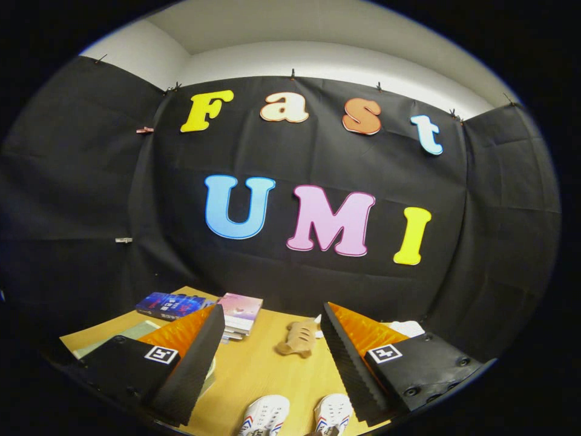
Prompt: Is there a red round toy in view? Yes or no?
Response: No

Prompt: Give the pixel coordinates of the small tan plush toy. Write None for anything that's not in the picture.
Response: [298, 339]

